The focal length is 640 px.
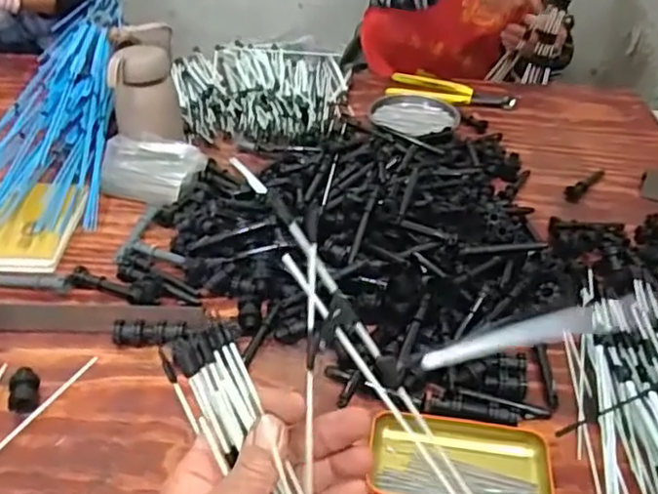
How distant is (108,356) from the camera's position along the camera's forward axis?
23.92 inches

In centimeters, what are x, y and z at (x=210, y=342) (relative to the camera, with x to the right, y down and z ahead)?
(-6.2, 4.9, 33.9)

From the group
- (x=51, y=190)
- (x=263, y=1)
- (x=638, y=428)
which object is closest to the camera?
(x=638, y=428)

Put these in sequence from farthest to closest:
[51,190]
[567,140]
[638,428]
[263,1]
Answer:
[263,1], [567,140], [51,190], [638,428]

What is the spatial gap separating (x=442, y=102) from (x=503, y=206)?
1.003 ft

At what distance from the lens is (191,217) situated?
2.446 feet

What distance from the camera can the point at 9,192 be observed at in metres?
0.77

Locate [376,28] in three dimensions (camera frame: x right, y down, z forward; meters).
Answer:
(0.106, -0.482, 1.422)

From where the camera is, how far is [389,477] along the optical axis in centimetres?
51.7

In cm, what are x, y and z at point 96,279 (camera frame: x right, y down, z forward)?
(-24.1, 3.4, 68.6)

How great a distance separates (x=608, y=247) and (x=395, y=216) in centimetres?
25.9

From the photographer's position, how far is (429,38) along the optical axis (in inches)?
53.60

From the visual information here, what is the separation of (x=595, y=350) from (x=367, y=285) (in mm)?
229

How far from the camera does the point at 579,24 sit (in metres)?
2.08

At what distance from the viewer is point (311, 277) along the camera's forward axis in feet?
1.08

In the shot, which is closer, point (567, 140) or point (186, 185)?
point (186, 185)

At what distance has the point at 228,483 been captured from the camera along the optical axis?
30.3cm

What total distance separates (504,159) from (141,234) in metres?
0.49

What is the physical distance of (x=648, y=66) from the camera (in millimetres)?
1749

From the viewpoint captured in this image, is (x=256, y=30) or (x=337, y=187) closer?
(x=337, y=187)

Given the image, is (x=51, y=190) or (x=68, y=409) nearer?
(x=68, y=409)

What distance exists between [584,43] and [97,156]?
5.889ft

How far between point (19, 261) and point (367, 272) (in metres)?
0.38
